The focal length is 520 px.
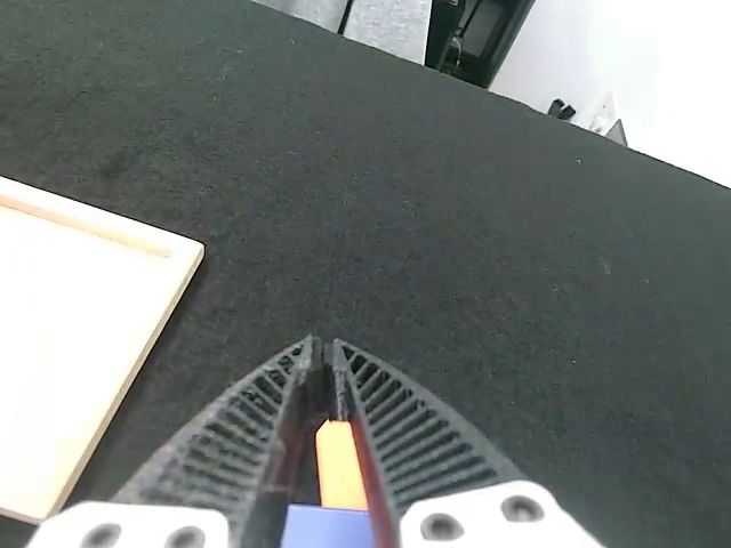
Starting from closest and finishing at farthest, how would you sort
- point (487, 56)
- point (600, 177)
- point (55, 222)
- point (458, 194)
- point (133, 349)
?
1. point (133, 349)
2. point (55, 222)
3. point (458, 194)
4. point (600, 177)
5. point (487, 56)

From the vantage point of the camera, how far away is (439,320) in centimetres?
24.2

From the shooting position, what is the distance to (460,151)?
0.325 m

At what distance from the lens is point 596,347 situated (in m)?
0.259

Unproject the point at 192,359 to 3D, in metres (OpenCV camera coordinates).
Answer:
(-0.064, 0.036, 0.199)

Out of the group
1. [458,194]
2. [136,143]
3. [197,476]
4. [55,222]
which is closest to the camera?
[197,476]

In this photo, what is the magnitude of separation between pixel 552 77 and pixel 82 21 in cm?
98.8

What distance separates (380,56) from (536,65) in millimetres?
869

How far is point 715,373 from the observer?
0.272m

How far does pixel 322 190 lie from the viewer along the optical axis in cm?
27.1

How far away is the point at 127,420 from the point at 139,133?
14.8 cm

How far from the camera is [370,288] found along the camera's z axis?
24.2 cm

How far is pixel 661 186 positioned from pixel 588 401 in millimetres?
204

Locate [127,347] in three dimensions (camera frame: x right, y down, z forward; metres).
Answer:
(-0.085, 0.030, 0.192)

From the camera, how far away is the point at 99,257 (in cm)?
21.1

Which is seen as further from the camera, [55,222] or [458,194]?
[458,194]

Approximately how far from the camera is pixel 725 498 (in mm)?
228

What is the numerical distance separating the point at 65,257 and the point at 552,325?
0.222 meters

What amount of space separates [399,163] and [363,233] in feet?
0.206

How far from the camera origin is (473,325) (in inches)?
9.67

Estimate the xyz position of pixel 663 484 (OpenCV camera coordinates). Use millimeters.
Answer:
(131, 94, 224)

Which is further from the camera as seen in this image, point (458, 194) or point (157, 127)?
point (458, 194)

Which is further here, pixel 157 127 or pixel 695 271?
pixel 695 271
